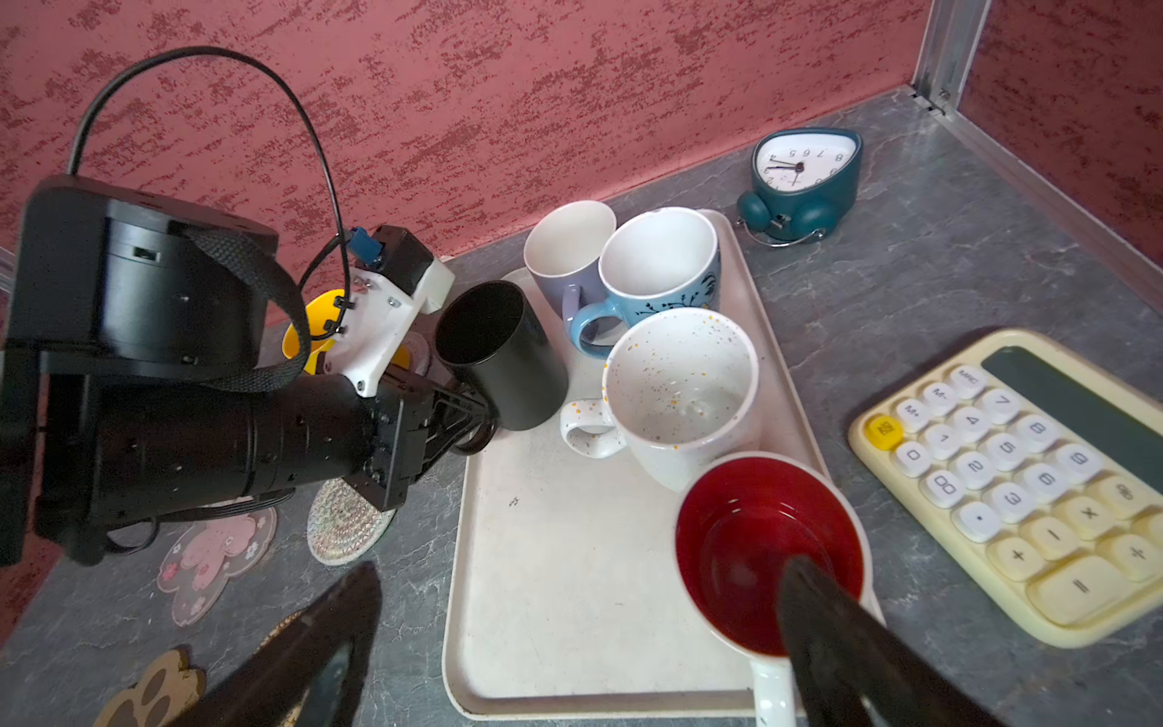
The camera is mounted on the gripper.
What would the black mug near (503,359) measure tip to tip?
I'd guess 12.3 centimeters.

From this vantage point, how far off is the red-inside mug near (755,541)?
Depth: 25.1 centimeters.

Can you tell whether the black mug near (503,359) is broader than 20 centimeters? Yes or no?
no

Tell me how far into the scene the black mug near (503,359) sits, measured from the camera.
I'd say 30.2 centimeters.

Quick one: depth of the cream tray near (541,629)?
About 27.7 centimeters.

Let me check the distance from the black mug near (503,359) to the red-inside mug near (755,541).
That's roughly 20.0 centimeters.

